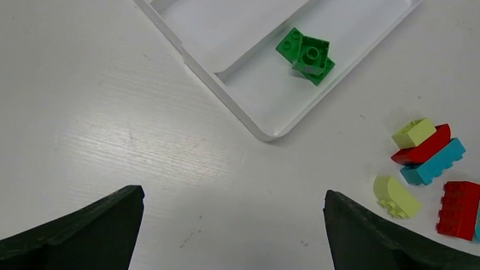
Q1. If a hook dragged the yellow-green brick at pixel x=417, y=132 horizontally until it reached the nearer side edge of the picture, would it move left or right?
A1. right

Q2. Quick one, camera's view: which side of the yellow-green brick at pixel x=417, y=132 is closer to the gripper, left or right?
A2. left

